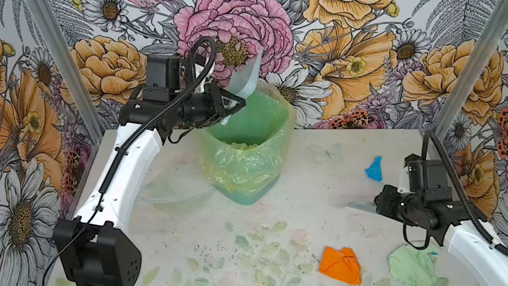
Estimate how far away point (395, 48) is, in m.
1.034
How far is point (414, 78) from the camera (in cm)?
111.5
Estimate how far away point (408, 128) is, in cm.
129.0
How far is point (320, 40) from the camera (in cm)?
101.2
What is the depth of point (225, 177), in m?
0.852
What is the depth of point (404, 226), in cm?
74.1
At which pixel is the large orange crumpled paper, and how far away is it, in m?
(343, 265), 0.922 m
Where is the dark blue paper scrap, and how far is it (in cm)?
(374, 172), 111.5 cm
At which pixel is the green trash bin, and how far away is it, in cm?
(246, 168), 83.2 cm
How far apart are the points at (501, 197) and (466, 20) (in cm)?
49.4
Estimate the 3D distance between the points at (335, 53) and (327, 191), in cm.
41.0
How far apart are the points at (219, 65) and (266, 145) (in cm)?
36.3
